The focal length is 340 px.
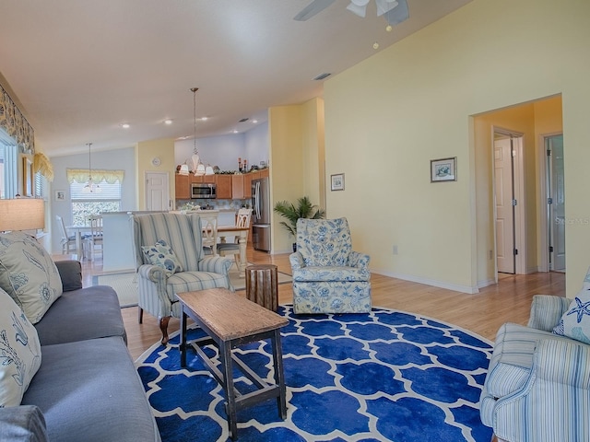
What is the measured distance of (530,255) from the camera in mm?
5105

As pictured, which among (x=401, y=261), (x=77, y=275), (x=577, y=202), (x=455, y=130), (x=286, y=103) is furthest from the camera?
(x=286, y=103)

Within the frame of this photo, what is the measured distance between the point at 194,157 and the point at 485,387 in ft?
17.3

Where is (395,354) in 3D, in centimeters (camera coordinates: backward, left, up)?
(-240, -71, -95)

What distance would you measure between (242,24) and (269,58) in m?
1.02

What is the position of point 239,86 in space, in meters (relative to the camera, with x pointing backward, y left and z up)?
(-5.14, 0.84, 2.04)

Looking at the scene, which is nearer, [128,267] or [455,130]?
[455,130]

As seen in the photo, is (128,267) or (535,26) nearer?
(535,26)

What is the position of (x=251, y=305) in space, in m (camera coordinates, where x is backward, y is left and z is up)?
(-2.06, 0.26, -0.51)

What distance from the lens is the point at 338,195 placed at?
5.99 meters

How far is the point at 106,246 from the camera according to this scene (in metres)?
5.53

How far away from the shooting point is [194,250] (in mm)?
3285

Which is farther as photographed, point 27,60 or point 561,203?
point 561,203

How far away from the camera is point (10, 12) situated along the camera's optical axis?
2465 millimetres

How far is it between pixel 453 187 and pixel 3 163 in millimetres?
5801

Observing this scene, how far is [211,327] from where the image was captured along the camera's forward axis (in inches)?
67.6

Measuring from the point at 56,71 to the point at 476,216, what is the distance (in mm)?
4914

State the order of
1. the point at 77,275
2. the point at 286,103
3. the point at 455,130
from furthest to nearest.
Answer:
the point at 286,103 > the point at 455,130 > the point at 77,275

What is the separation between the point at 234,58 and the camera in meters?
4.04

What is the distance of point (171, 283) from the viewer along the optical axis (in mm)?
2709

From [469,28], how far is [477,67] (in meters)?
0.49

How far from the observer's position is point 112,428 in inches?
36.9

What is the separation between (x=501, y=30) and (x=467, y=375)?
3532mm
